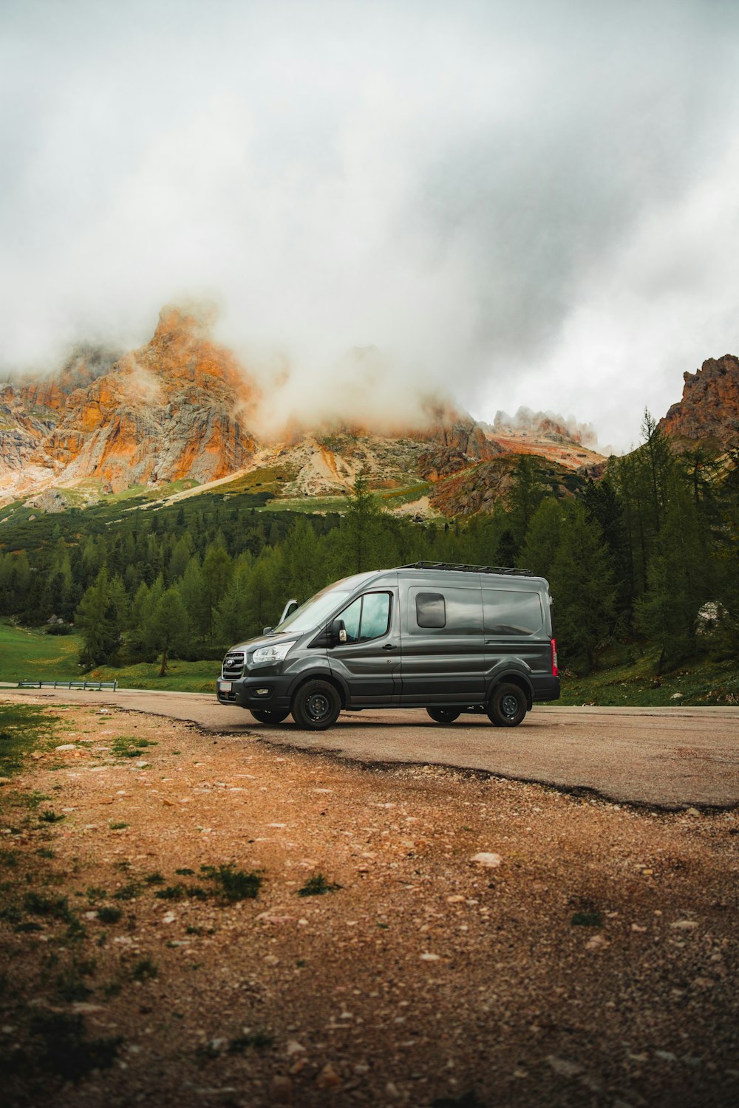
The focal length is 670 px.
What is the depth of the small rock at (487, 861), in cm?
441.8
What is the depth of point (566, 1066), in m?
2.246
